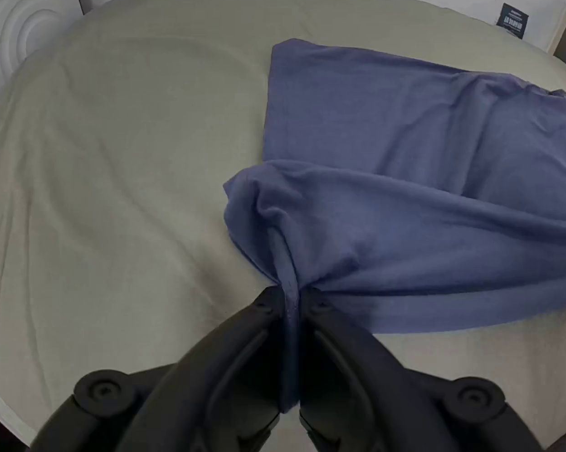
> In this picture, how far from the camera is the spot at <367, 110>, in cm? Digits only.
22.2
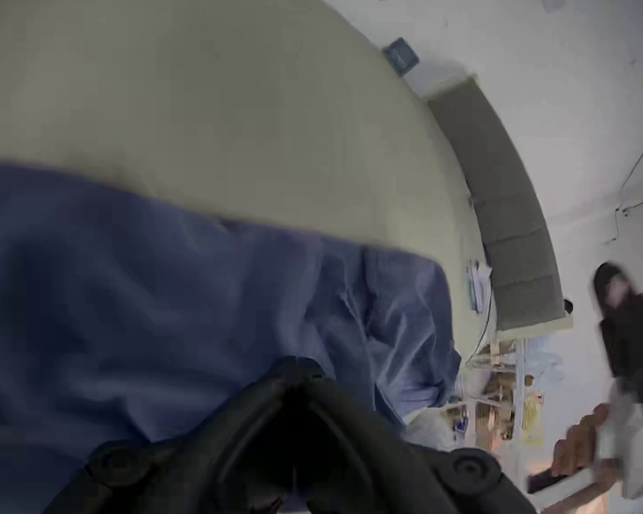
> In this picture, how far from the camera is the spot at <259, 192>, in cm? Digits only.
16.3
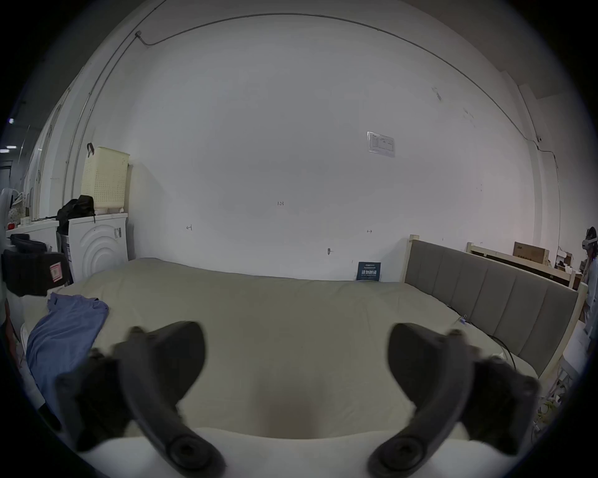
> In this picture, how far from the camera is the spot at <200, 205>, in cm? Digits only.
106.1
